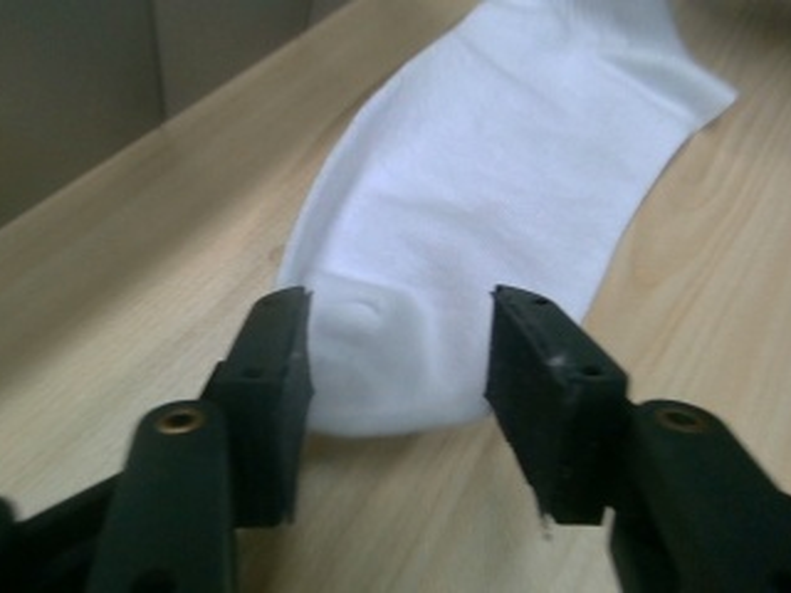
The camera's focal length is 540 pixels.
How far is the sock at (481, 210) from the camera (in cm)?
15.1
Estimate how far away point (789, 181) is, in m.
0.187
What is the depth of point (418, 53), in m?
0.180
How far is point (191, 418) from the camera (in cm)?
6.8
